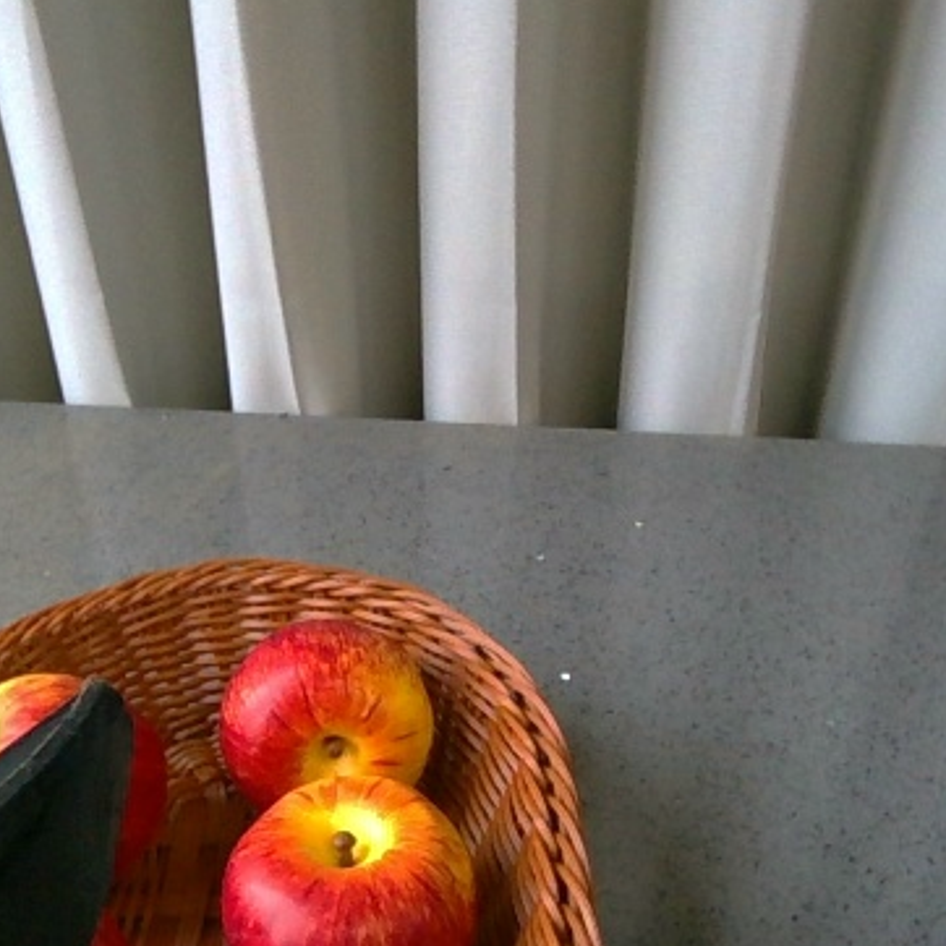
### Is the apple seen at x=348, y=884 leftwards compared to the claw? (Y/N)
Y

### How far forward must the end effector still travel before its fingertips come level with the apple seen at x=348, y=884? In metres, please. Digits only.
0.109

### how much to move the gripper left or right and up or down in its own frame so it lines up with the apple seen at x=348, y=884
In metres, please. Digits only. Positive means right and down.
[-0.035, 0.155]

